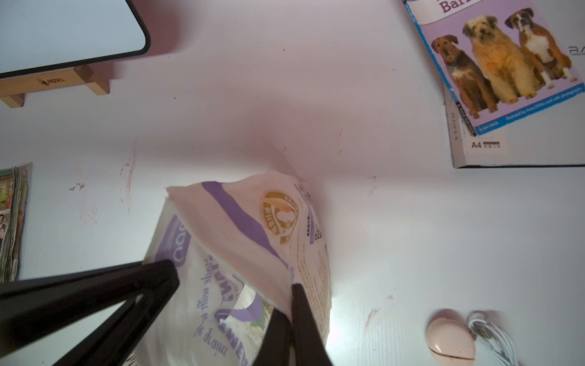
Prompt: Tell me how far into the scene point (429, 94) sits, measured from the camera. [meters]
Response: 0.308

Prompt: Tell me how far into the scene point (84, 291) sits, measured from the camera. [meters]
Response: 0.071

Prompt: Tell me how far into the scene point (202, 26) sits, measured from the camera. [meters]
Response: 0.354

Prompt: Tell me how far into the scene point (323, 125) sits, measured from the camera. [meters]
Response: 0.311

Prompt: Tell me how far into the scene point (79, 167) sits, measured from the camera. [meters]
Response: 0.326

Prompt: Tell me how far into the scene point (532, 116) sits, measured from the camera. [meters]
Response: 0.274

